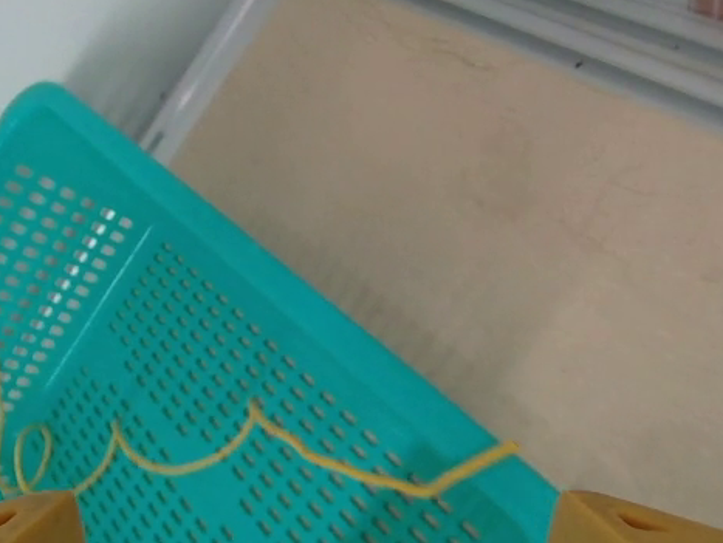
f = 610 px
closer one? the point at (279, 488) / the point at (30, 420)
point at (279, 488)
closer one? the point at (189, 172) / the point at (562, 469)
point at (562, 469)
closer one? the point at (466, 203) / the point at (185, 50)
point at (466, 203)
